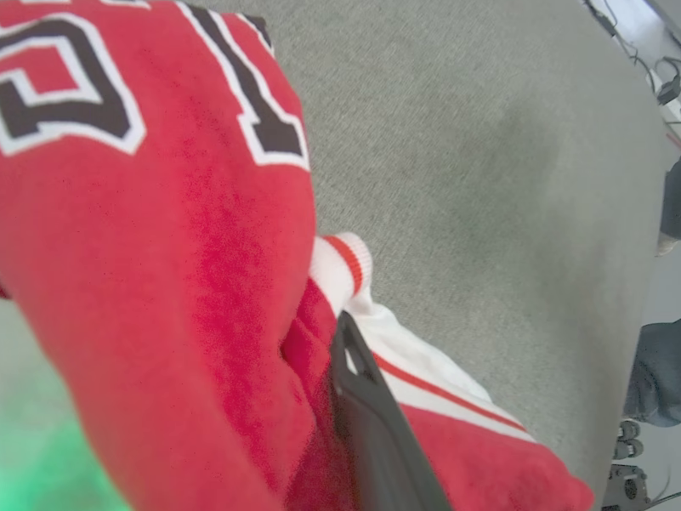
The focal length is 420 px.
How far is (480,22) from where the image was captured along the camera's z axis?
34.0cm

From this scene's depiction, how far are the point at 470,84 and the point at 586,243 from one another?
0.14 meters

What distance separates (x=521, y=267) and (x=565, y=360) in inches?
2.56

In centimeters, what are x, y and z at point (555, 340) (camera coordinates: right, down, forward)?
(13.5, 5.4, 27.7)

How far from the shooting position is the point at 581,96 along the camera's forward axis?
376 mm

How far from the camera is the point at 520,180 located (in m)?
0.30

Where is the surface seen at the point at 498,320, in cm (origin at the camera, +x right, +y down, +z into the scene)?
(9.1, 3.8, 25.3)

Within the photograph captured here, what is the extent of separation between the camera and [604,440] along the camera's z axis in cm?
28.0

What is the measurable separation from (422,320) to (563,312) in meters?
0.12

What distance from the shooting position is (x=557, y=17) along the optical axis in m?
0.40

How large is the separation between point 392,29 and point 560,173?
0.542 ft

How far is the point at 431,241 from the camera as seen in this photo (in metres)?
0.24

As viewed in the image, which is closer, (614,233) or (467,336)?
(467,336)

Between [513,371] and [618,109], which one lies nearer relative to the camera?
[513,371]

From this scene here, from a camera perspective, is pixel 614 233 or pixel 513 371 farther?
pixel 614 233

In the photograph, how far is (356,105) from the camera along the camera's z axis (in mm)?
245

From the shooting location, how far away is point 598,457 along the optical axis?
0.27 m

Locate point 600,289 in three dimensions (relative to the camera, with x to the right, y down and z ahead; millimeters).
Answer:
(186, 25, 316)

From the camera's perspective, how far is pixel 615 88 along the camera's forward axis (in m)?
0.41

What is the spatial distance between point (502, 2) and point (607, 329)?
27.8cm

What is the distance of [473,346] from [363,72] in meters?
0.17
